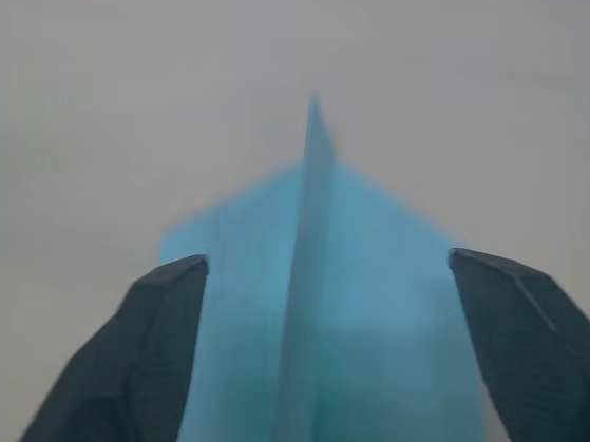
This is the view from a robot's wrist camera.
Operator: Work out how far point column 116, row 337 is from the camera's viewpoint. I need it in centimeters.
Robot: 6.5 cm.
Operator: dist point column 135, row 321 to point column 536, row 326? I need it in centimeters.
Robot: 6.6 cm.
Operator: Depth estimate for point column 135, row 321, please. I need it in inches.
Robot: 2.7 in.
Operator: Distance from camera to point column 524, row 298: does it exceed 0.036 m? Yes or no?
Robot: Yes.
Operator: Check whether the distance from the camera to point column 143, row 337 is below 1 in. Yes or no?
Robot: No.
